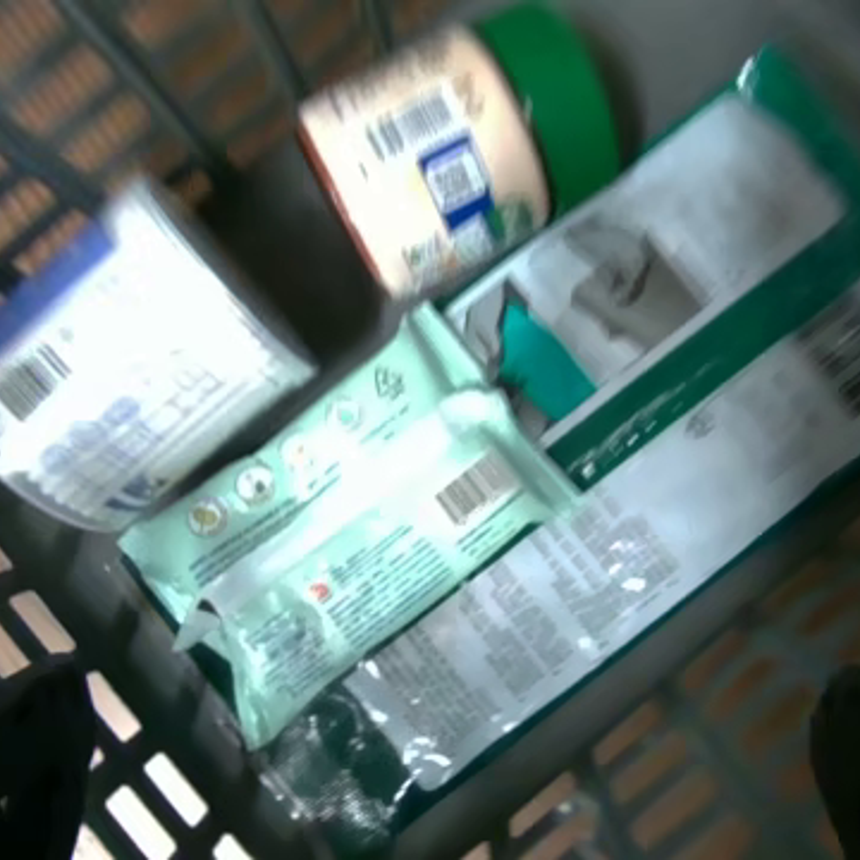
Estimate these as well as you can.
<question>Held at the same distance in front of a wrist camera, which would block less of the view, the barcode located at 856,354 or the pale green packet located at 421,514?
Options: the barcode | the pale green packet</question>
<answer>the barcode</answer>
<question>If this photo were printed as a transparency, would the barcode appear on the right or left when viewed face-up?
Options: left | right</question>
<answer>right</answer>
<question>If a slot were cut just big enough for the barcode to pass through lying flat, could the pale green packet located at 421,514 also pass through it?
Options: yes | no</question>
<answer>no</answer>
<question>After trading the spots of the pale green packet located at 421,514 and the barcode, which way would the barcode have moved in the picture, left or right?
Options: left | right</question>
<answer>left</answer>
